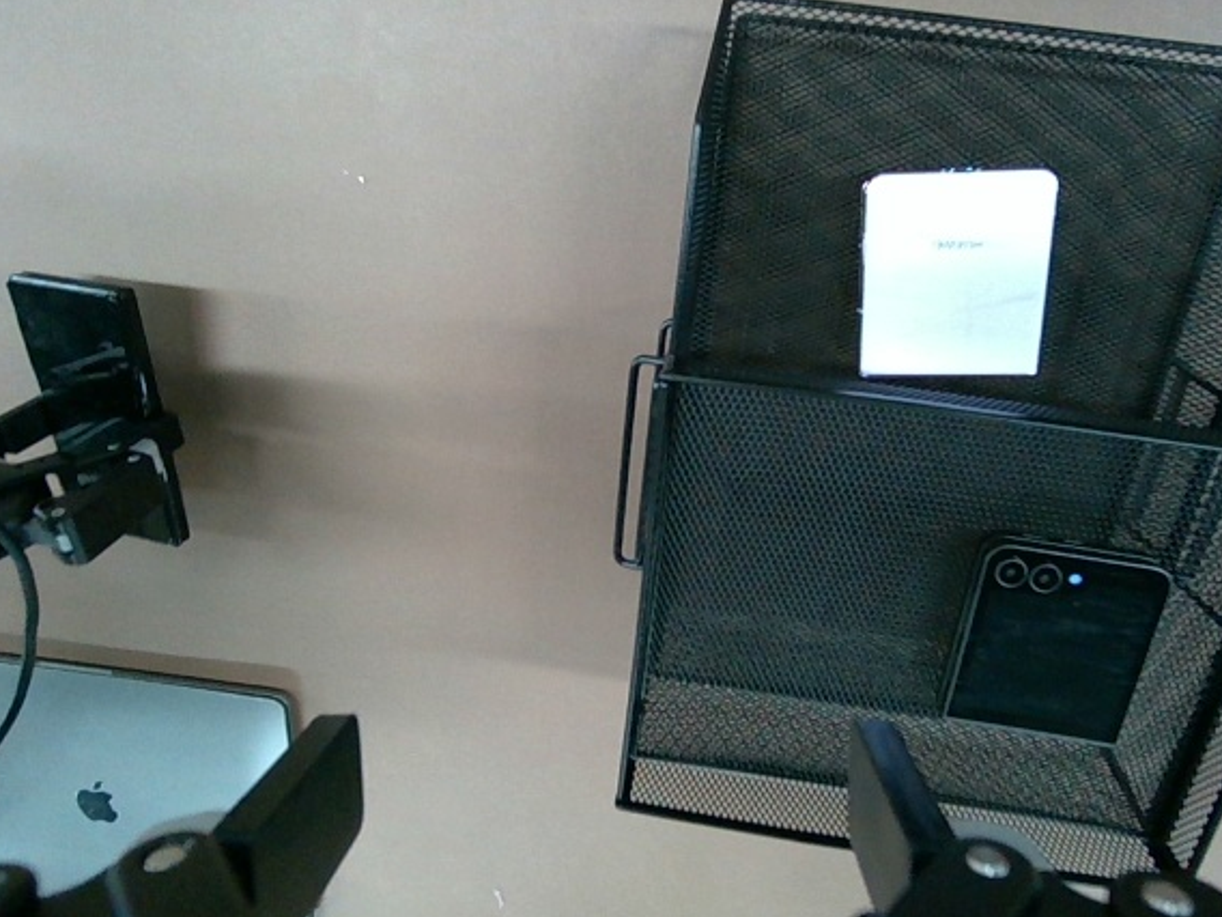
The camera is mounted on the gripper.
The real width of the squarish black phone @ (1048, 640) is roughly 7.0 centimetres.
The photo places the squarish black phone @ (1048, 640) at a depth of 33.3 centimetres.
